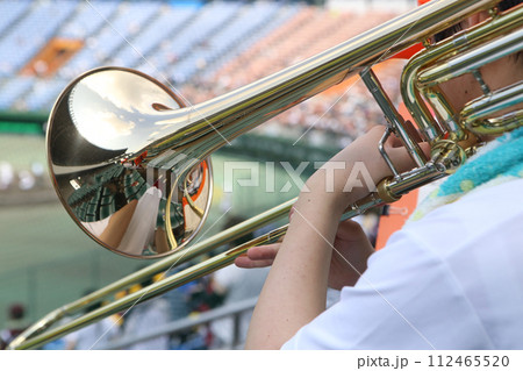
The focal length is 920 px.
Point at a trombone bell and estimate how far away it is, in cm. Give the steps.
Position in the image: (124, 165)
Opposite edges: (80, 77), (171, 251)
Span in the image = √((171 - 80)² + (251 - 77)²) = 196 px
True span ≈ 21.5 cm
Depth = focal length × true span / span in the image = 920 × 21.5 / 196 = 100.9 cm
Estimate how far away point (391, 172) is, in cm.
87.3
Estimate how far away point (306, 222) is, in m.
0.804
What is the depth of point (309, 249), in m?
0.786
